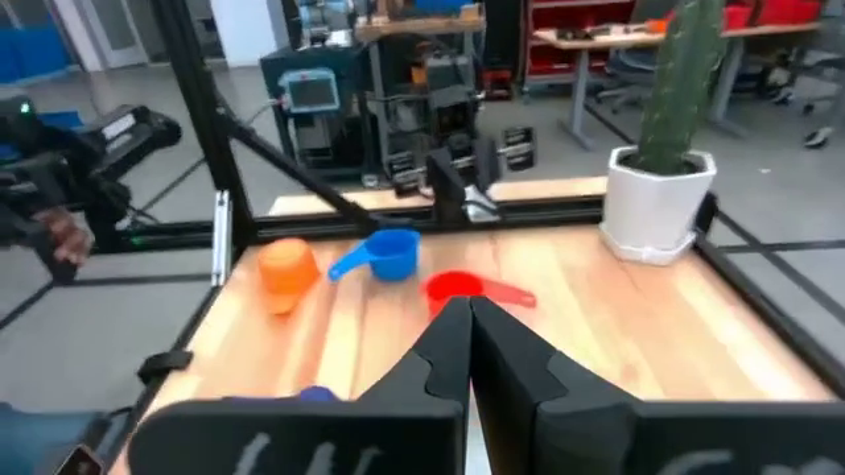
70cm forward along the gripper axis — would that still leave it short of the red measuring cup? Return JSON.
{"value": false}

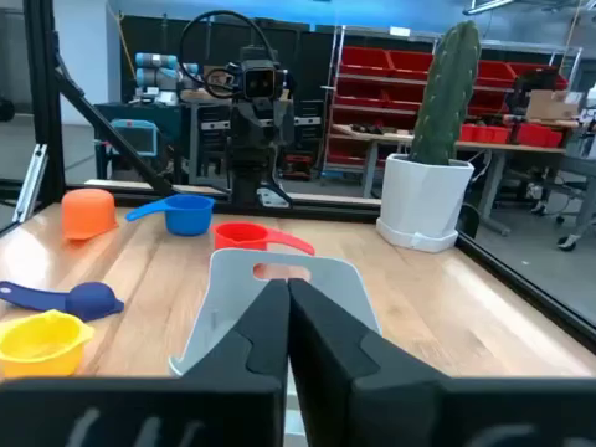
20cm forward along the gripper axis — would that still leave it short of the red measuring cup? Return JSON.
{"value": true}

